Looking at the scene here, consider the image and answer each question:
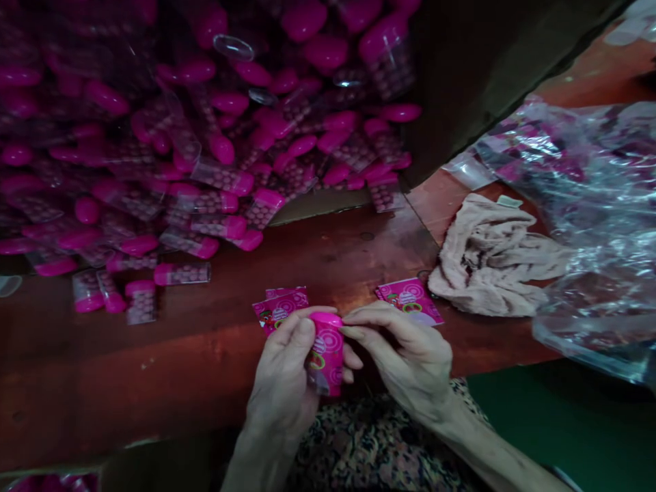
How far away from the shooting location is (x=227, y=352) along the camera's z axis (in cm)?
23.6

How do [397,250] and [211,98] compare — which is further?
[397,250]

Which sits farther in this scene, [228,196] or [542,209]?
[542,209]

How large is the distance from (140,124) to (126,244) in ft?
0.58

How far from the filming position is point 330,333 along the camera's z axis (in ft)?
0.59

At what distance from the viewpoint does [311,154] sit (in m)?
0.29

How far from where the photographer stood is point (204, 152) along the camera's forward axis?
224mm

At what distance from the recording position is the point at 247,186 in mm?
251

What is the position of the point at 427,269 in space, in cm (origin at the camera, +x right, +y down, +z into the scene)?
(11.7, 3.8, 29.4)

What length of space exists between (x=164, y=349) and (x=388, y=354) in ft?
0.82

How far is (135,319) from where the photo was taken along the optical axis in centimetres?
22.6

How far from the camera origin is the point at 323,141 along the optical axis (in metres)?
0.25

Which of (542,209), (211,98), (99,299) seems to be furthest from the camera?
(542,209)

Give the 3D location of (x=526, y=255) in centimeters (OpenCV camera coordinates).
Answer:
(19.4, 1.2, 26.3)

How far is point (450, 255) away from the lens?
29.2 cm

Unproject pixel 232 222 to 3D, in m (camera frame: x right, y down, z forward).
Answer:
(-0.116, -0.039, 0.244)

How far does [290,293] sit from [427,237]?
0.20m

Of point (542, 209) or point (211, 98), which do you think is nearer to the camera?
point (211, 98)

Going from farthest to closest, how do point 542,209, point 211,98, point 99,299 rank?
1. point 542,209
2. point 99,299
3. point 211,98

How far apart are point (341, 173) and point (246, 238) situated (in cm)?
16.0

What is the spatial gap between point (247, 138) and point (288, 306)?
0.927ft

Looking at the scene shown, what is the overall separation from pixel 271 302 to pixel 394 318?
0.485 feet

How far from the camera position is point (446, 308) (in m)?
0.28
